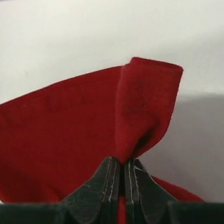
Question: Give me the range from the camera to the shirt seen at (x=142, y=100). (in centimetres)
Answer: 12.9 centimeters.

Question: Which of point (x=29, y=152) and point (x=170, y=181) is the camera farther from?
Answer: Point (x=170, y=181).

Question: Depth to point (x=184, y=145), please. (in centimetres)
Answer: 40.7 centimeters.

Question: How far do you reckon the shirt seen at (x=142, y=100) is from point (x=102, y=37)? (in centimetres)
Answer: 41.1 centimeters.

